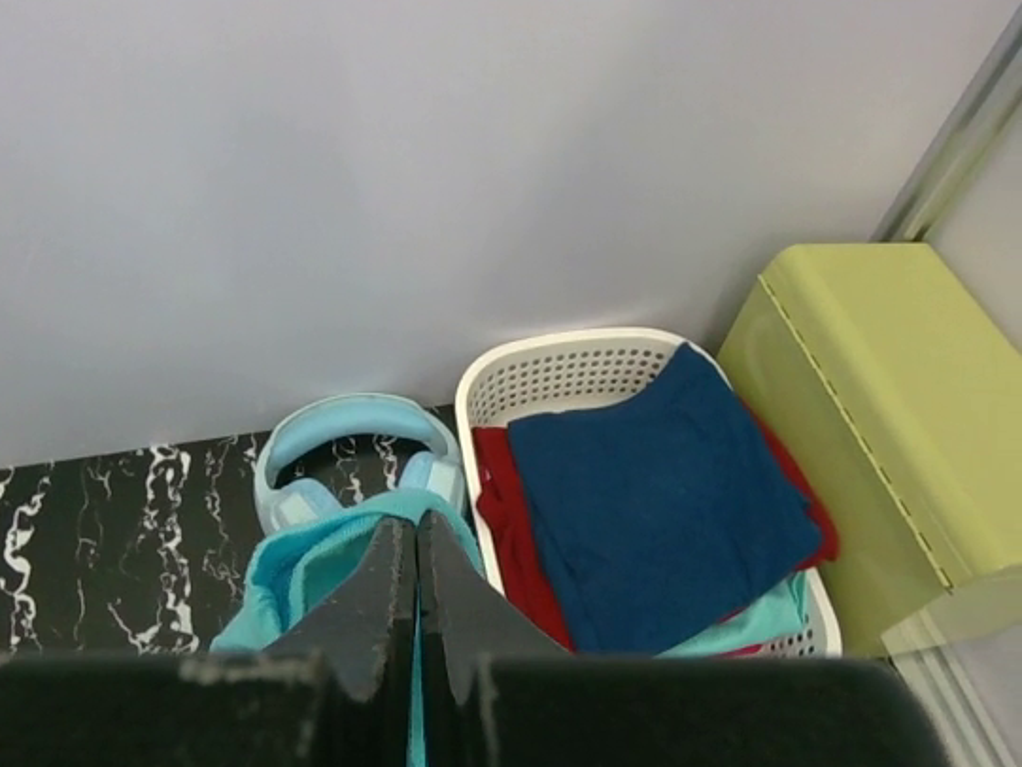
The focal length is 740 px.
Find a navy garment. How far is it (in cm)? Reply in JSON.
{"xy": [667, 514], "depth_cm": 58.0}
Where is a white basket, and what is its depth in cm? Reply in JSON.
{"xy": [575, 369], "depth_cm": 70.0}
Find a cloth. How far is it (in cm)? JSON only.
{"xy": [503, 505], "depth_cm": 59.2}
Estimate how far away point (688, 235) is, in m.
0.60
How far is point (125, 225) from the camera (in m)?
0.50
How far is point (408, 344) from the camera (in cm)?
65.8
